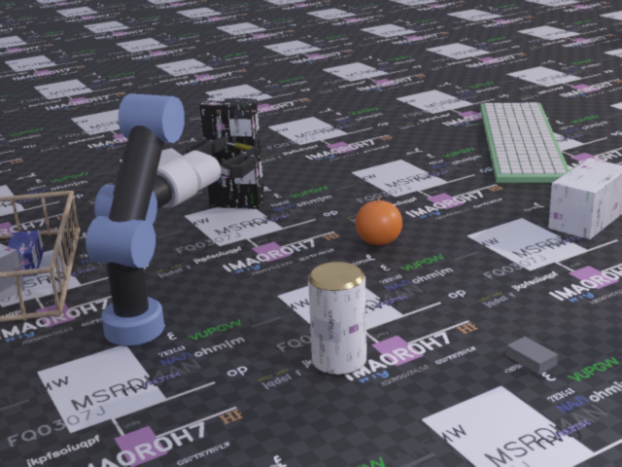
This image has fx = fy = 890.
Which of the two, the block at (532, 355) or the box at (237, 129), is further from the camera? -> the box
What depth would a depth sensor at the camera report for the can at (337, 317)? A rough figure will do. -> 1.0 m
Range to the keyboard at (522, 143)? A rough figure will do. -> 1.7 m
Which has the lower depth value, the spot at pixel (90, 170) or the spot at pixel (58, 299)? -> the spot at pixel (58, 299)
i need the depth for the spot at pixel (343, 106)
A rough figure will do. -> 2.0 m
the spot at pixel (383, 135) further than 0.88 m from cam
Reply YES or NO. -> YES
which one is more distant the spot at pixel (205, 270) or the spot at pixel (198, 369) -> the spot at pixel (205, 270)
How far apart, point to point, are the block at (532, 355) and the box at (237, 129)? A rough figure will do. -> 0.6 m
